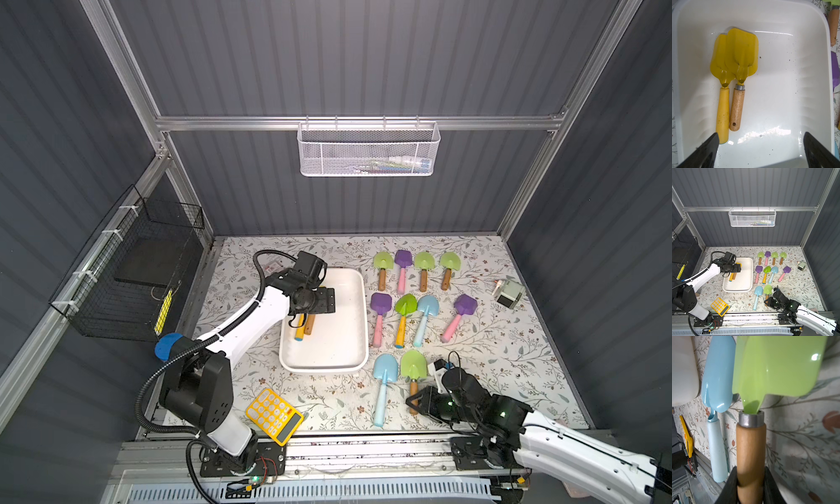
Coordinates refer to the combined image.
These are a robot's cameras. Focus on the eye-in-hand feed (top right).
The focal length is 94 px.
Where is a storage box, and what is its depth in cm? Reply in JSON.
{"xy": [771, 102], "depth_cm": 21.7}
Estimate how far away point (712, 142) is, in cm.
8.2
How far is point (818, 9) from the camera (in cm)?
16.1
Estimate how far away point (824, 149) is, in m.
0.070
